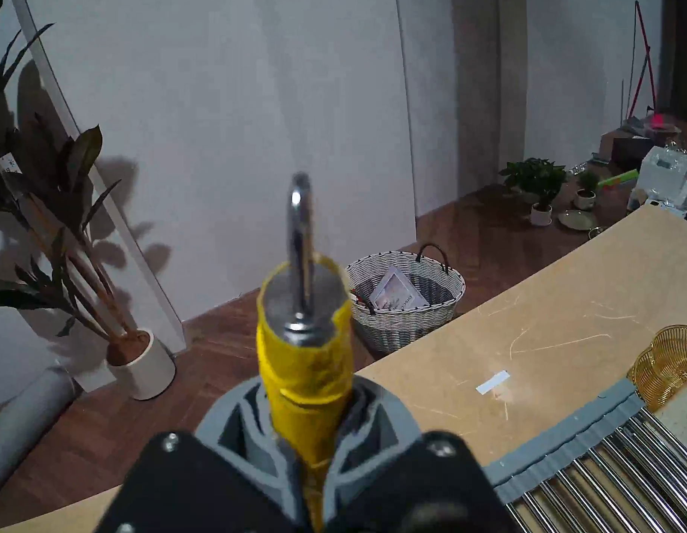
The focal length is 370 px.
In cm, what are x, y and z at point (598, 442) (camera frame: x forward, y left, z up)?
(26.4, -20.3, -13.7)

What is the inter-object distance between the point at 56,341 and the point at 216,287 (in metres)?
0.743

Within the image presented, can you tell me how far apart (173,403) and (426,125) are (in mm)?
1799

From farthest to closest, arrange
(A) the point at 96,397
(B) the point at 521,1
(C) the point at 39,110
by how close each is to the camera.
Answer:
(B) the point at 521,1 → (A) the point at 96,397 → (C) the point at 39,110

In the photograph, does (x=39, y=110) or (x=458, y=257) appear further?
(x=458, y=257)

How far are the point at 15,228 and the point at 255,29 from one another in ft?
3.766

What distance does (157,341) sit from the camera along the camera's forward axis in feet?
4.593

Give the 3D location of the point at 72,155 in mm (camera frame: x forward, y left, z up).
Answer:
(1021, 854, 354)

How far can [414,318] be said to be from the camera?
1.128m

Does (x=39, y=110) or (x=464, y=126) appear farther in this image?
(x=464, y=126)

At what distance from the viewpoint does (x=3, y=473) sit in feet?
3.562

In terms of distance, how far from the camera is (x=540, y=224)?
6.274 ft

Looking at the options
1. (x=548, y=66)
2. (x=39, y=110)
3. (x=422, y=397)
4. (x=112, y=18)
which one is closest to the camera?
(x=422, y=397)

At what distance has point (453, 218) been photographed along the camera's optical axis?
2119mm

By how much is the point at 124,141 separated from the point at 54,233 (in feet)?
1.474

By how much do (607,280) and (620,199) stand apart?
192.5 centimetres

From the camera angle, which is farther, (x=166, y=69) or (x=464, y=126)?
(x=464, y=126)

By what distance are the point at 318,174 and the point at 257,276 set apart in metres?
0.641

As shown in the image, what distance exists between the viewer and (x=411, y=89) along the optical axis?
1.781 meters

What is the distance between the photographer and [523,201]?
7.024 ft

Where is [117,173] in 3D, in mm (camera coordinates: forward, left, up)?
(1330, 891, 372)

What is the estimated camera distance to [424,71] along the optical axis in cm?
176.8

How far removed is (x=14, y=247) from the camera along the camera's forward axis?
1.079 metres
